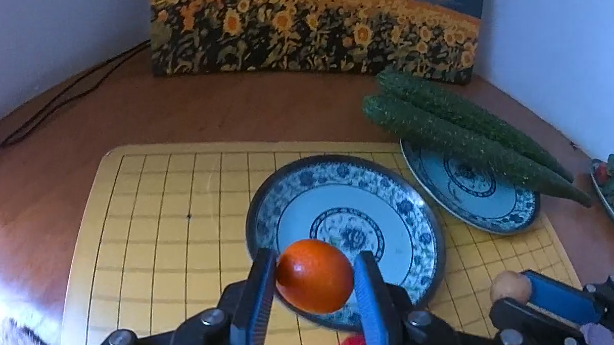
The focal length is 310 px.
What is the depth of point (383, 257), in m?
0.218
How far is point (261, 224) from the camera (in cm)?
21.4
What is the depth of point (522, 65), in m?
0.449
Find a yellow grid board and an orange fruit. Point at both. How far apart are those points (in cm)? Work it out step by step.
Yellow grid board: at (149, 265), depth ≈ 18.6 cm
Orange fruit: at (315, 275), depth ≈ 11.8 cm
Difference across the image ≈ 11.5 cm
Depth difference = 18.6 - 11.8 = 6.8 cm
Total distance = √(difference across the image² + depth difference²) = √(11.5² + 6.8²) = 13.4 cm
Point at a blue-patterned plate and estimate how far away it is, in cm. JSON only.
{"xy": [345, 201], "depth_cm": 24.8}
